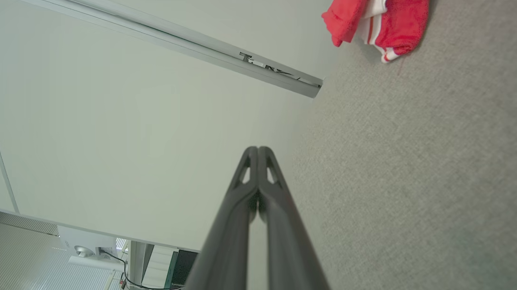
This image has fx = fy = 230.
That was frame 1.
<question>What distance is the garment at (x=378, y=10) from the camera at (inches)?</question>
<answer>About 8.3 in.</answer>
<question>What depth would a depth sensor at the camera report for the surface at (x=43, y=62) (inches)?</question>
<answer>About 26.2 in.</answer>
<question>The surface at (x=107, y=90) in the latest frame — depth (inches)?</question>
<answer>About 28.4 in.</answer>
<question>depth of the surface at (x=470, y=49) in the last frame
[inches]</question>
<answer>About 6.2 in.</answer>
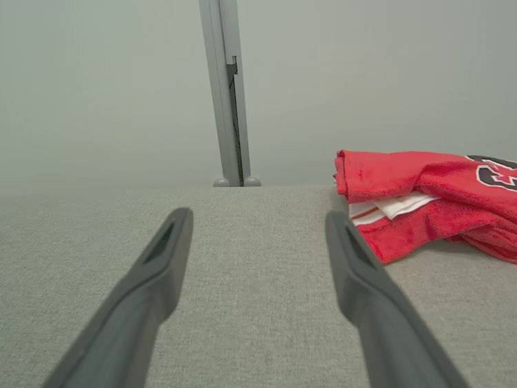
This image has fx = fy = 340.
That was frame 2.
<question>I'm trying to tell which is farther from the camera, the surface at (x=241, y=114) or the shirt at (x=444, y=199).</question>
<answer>The surface at (x=241, y=114).</answer>
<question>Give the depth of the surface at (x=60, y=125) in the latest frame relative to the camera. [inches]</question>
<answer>About 30.4 in.</answer>
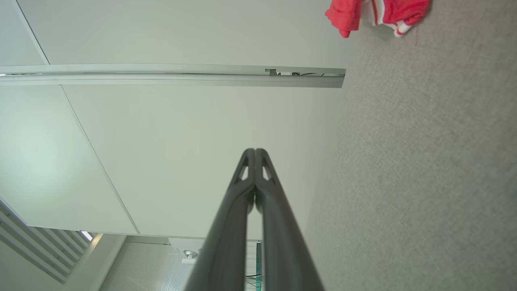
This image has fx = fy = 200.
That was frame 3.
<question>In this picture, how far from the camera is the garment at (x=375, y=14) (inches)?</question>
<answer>About 8.0 in.</answer>
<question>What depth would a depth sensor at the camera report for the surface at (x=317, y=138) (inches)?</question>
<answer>About 31.5 in.</answer>
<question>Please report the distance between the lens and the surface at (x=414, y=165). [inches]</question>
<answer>About 7.0 in.</answer>
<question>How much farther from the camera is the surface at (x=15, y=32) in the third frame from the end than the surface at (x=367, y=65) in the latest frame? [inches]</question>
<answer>13.3 in.</answer>
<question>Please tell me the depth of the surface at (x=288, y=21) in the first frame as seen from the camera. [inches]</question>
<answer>About 23.8 in.</answer>
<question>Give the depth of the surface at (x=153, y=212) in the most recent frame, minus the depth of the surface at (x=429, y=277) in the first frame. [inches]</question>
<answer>39.3 in.</answer>
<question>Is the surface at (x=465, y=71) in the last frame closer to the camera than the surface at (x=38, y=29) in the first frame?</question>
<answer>Yes.</answer>
